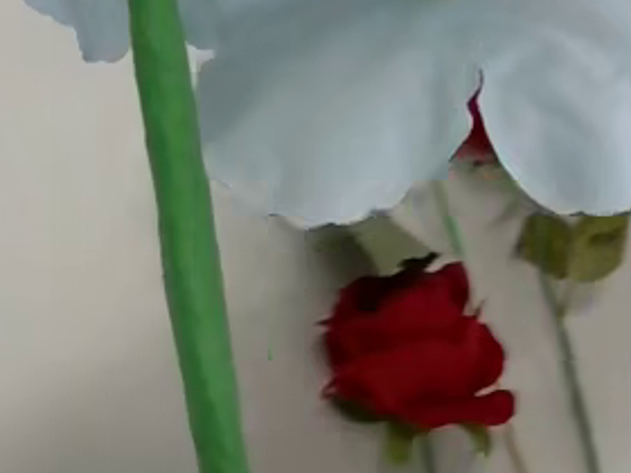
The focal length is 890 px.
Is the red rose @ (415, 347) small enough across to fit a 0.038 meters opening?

No.

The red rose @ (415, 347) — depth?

36 centimeters.

